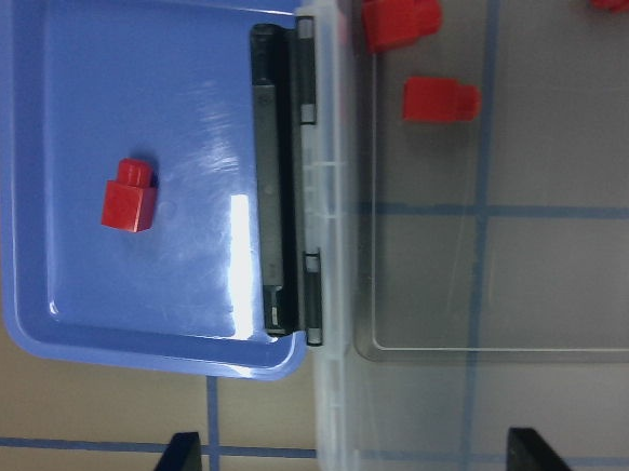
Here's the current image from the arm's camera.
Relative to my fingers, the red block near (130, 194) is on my left.
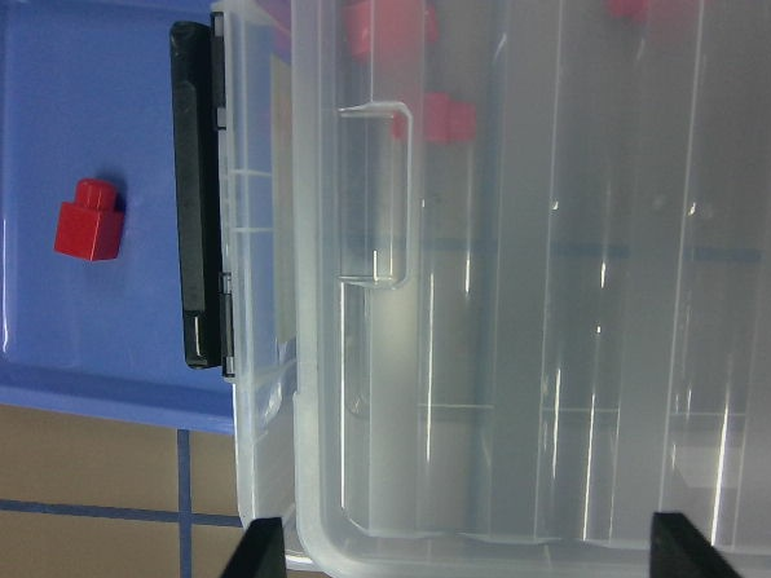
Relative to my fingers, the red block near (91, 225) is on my left.
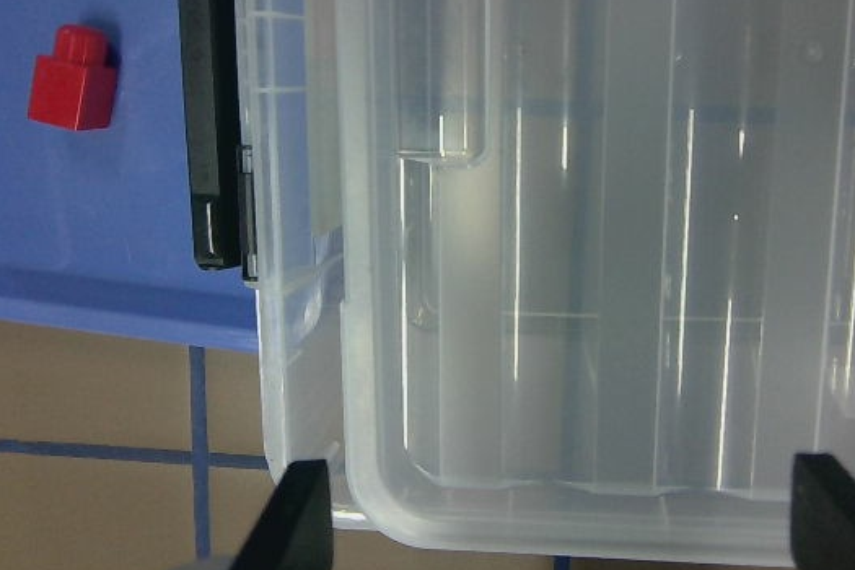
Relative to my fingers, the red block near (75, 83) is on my left.
